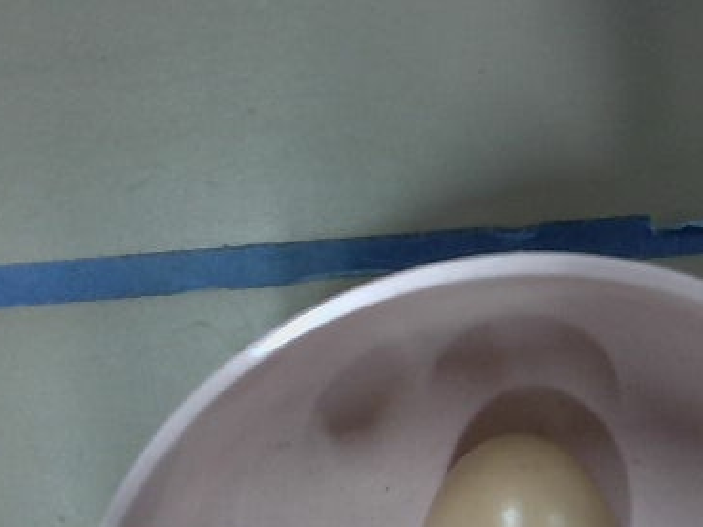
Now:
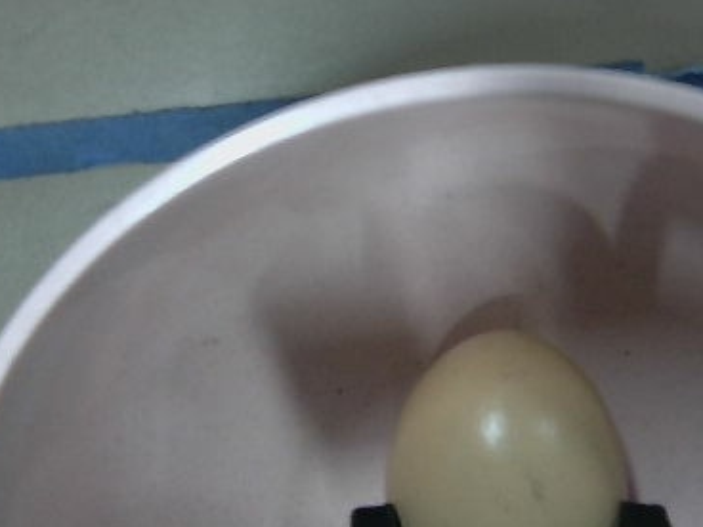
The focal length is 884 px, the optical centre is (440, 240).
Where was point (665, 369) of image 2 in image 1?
[668, 477]
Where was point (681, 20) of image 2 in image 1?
[681, 182]
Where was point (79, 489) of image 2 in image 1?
out of view
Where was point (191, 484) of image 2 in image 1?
out of view
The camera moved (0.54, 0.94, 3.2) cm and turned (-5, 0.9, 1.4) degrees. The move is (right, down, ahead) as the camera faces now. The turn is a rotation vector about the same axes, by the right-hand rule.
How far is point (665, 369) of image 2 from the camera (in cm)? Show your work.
Match in image 1: (668, 477)
Lens distortion: small
Corrected for the turn = (668, 477) rotated by (5, -0.9, -1.4) degrees = (654, 390)
Parallax in y = 390 − 369 = 21 px
Pixels from centre = 390 − 240 = 150 px
Depth = (focal length × move down − pixels from centre × move ahead) ÷ parallax = (884 × 0.94 − 150 × 3.2) ÷ 21 = (830.96 − 480) ÷ 21 = 350.96 ÷ 21 = 16.7 cm
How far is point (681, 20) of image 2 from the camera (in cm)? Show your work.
Match in image 1: (681, 182)
Lens distortion: small
Corrected for the turn = (681, 182) rotated by (5, -0.9, -1.4) degrees = (666, 99)
Parallax in y = 99 − 20 = 79 px
Pixels from centre = 99 − 240 = -141 px
Depth = (focal length × move down − pixels from centre × move ahead) ÷ parallax = (884 × 0.94 − (-141) × 3.2) ÷ 79 = (830.96 − (-451.2)) ÷ 79 = 1282.16 ÷ 79 = 16.2 cm
